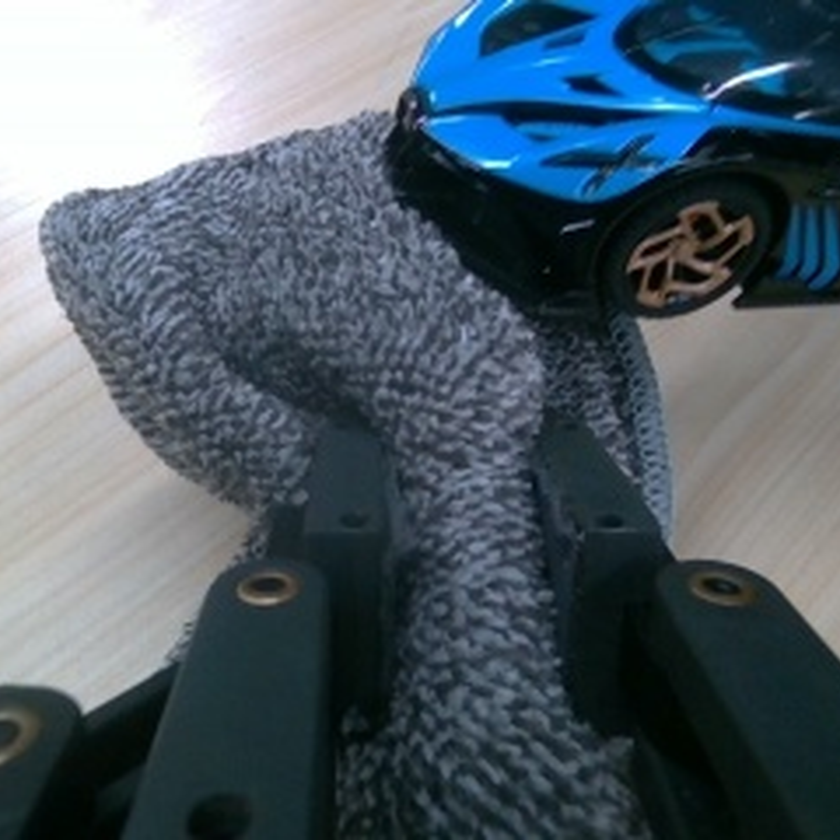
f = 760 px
If the hand sits mid-frame, which side of it, left or right, has more room to spare because of the car wheel?
A) right B) left

B)

If this image were displayed normally, would the part of the grey knitted cloth seen at column 274, row 306 show up on the left or right half?
A) left B) right

A)

